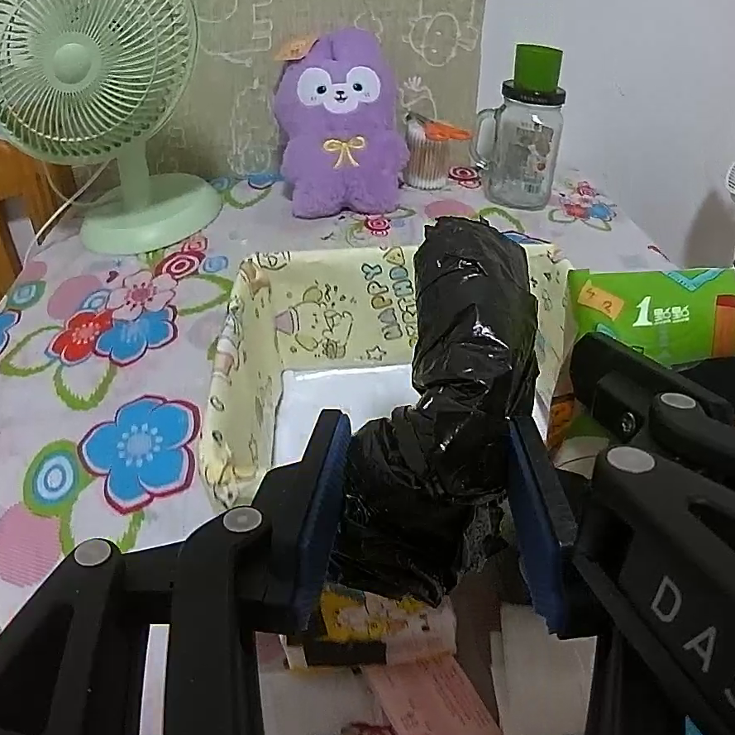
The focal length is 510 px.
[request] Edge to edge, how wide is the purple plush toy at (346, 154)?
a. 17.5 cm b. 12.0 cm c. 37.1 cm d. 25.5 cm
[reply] b
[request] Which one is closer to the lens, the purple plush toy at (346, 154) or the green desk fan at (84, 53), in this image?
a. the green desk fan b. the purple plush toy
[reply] a
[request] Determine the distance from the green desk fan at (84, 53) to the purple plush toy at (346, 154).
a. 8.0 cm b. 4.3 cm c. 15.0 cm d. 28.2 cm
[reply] d
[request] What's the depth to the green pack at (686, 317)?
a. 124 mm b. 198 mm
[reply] a
